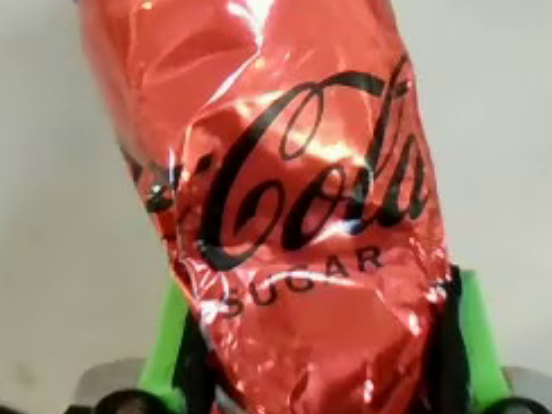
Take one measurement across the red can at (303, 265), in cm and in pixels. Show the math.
Real span ≈ 4.3 cm
Edge pixels: (191, 299), (442, 224)
Span in pixels = √((442 - 191)² + (299 - 224)²) = 262 px
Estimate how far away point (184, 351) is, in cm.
12.5
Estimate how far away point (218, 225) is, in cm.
12.1
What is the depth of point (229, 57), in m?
0.12
